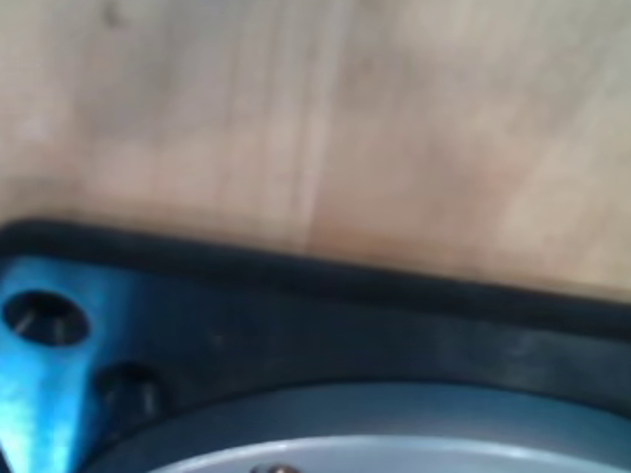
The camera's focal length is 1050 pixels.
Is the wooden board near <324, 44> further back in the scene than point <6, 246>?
No

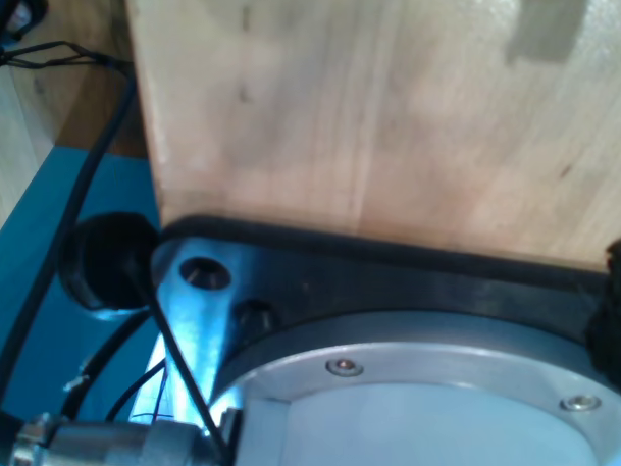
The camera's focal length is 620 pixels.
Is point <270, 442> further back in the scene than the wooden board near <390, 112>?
Yes

